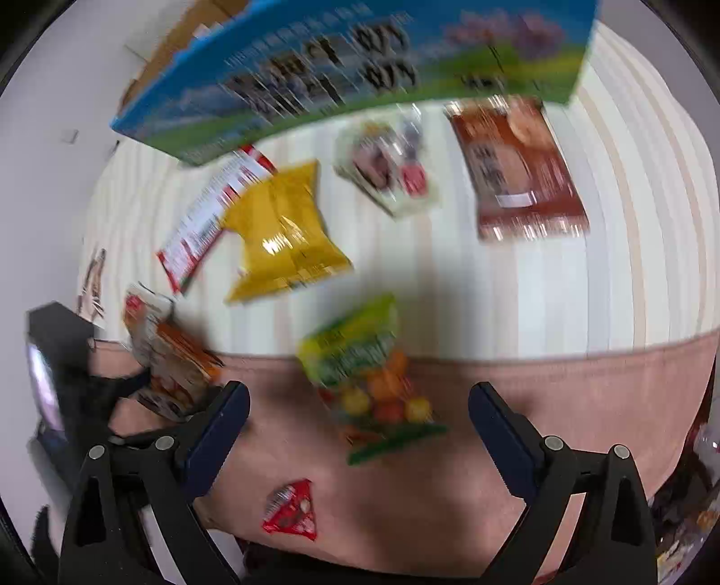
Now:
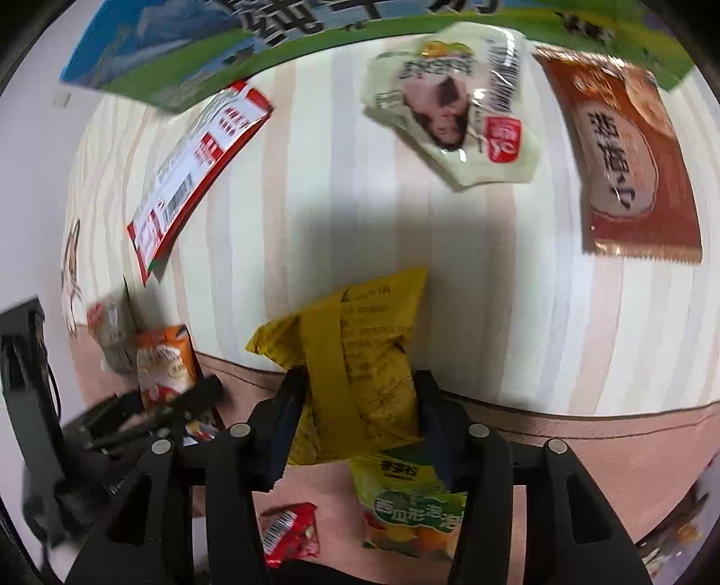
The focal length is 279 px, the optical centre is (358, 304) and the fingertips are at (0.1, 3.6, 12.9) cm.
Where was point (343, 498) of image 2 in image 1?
[340, 473]
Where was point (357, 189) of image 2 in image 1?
[333, 225]
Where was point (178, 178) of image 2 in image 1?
[206, 217]
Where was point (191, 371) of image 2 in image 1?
[204, 373]
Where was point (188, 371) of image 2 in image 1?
[202, 372]
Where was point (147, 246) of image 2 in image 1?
[180, 267]
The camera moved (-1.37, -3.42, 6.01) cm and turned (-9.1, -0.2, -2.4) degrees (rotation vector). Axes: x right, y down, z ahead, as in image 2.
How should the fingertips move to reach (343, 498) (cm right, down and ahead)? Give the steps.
Match in image 1: (340, 473)
Lens distortion: too large to triangulate
Depth by eye ≈ 15.9 cm
Right of the camera ≈ -1.0 cm
Down from the camera ≈ 13.5 cm
From the fingertips = (right, down, depth) - fingertips = (-1.0, 13.5, 15.9) - (0.1, 3.6, 12.9) = (-1.1, 9.9, 3.0) cm
Between the fingers? no
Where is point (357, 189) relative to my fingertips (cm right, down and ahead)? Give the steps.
Match in image 1: (333, 225)
Lens distortion: too large to triangulate
Depth by eye ≈ 11.6 cm
Right of the camera ≈ 0.0 cm
Down from the camera ≈ -5.1 cm
From the fingertips = (right, down, depth) - fingertips = (0.0, -5.1, 11.6) - (0.1, 3.6, 12.9) = (-0.1, -8.7, -1.3) cm
Between the fingers? no
